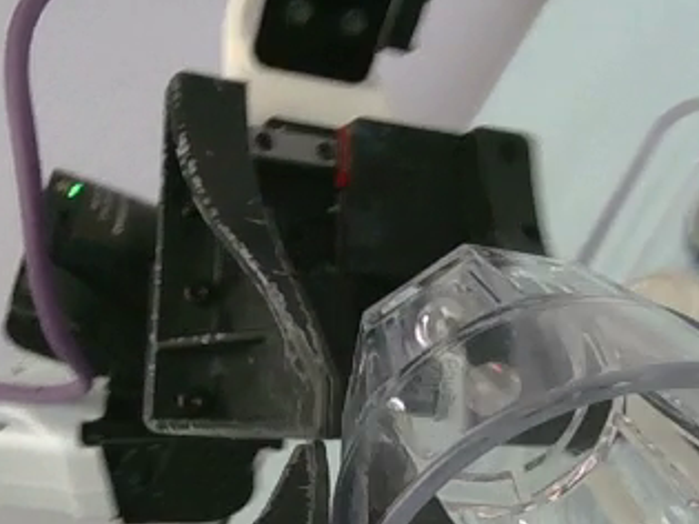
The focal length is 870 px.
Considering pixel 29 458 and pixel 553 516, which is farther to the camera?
pixel 29 458

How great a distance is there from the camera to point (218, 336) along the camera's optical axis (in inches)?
8.79

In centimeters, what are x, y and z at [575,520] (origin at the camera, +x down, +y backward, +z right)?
(5.8, -18.8, 5.1)

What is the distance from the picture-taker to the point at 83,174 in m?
0.79

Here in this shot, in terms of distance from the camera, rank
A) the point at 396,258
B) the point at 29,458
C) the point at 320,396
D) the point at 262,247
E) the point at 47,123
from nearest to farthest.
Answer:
the point at 320,396
the point at 262,247
the point at 396,258
the point at 29,458
the point at 47,123

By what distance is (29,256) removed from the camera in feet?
0.97

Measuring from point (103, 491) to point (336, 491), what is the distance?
10.80 inches

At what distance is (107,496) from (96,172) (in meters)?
0.48

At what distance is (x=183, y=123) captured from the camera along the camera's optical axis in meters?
0.24

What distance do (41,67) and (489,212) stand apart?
1.974ft

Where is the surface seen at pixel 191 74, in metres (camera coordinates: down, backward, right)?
(-0.052, -0.252, -0.044)

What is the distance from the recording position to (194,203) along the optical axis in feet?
0.80

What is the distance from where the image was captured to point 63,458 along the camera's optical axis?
355 millimetres

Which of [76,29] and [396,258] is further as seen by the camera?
[76,29]

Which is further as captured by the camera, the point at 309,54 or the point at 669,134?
the point at 669,134

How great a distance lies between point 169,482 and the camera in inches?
14.16

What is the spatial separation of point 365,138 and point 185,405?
0.10 metres

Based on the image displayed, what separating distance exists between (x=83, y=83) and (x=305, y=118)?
0.55 meters

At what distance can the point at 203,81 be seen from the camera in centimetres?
25.2

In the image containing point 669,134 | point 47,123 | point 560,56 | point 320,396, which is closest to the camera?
point 320,396

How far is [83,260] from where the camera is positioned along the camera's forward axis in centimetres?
30.8

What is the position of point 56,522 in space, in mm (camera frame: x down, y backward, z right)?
(248, -805, -279)

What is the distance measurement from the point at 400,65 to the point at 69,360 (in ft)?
2.21
